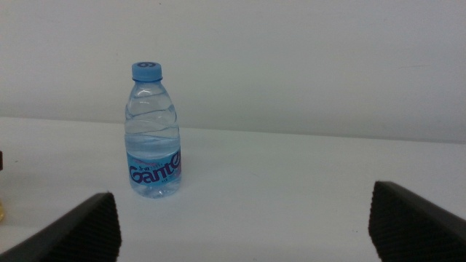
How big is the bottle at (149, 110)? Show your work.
Actual size ≈ 17.0 cm
Opposite edges: (145, 61), (157, 197)
Apparent size = sqrt((157 - 145)^2 + (197 - 61)^2) = 137 px
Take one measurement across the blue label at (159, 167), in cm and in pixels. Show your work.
Actual size ≈ 6.4 cm
Opposite edges: (129, 169), (180, 167)
Apparent size = sqrt((180 - 129)^2 + (169 - 167)^2) = 51 px
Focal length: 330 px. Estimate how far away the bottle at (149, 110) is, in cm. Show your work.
Depth = focal length * actual size / apparent size = 330 * 17.0 / 137 = 40.9 cm
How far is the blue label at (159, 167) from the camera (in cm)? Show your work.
Depth = focal length * actual size / apparent size = 330 * 6.4 / 51 = 41.4 cm
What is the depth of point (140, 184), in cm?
41.6
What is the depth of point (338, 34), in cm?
57.2
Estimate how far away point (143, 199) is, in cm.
42.1
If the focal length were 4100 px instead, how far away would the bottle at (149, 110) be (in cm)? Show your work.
Depth = focal length * actual size / apparent size = 4100 * 17.0 / 137 = 508.8 cm
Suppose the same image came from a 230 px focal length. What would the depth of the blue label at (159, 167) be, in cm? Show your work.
Depth = focal length * actual size / apparent size = 230 * 6.4 / 51 = 28.9 cm
